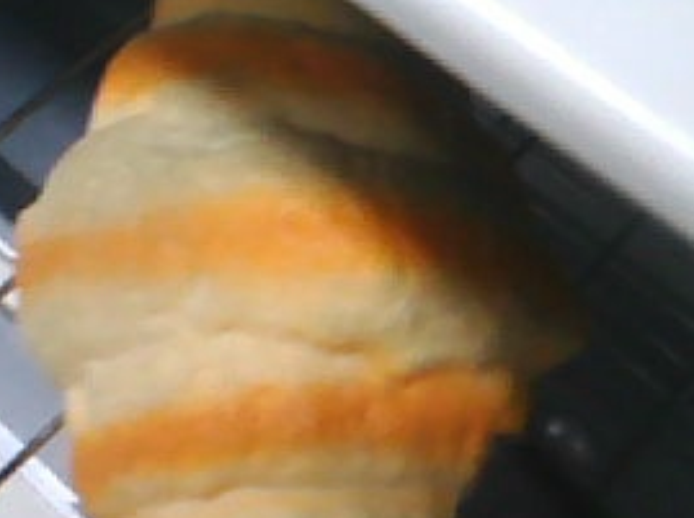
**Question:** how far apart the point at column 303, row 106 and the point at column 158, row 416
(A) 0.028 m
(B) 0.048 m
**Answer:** B

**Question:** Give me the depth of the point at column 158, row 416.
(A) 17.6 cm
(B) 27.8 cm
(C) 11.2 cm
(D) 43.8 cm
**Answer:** A

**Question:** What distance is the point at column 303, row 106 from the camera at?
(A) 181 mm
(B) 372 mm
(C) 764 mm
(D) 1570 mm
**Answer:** A

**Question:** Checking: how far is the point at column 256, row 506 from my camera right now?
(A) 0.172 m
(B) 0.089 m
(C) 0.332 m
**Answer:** A

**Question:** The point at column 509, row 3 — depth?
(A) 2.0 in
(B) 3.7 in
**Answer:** B

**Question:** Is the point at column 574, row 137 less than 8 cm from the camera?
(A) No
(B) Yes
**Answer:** A

